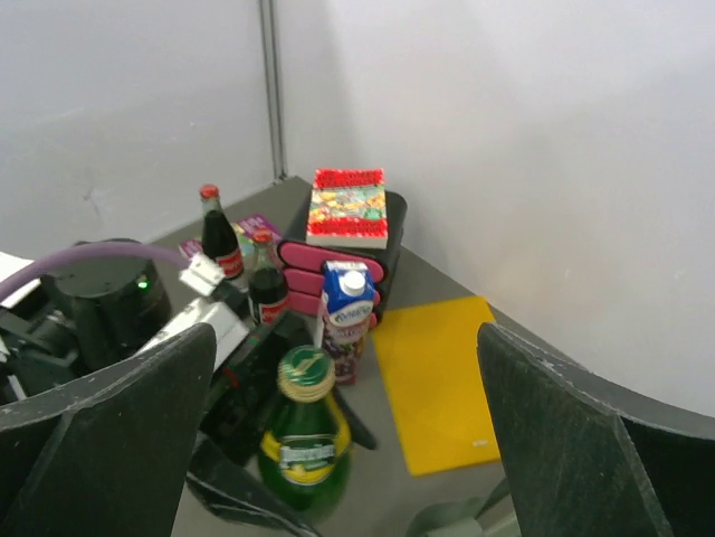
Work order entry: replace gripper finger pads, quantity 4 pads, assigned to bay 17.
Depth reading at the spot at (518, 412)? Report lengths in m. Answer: 0.114
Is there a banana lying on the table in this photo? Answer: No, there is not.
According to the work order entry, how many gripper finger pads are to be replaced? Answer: The work order specifies that 4 pads are to be replaced.
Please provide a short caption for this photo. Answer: Robot workspace with drinks and assorted items
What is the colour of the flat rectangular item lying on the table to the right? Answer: Yellow.
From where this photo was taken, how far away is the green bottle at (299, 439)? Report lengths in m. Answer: 0.260
